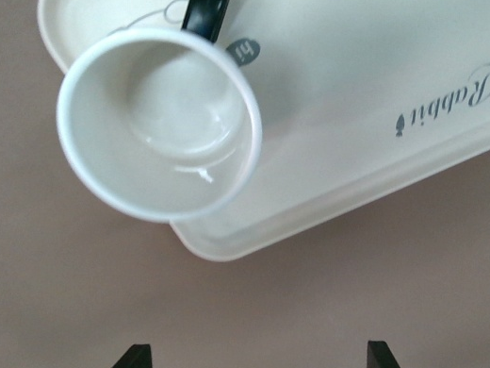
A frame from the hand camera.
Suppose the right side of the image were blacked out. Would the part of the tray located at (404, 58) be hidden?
yes
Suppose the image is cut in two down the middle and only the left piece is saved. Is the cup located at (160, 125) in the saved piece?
yes
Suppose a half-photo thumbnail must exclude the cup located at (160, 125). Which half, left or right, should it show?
right
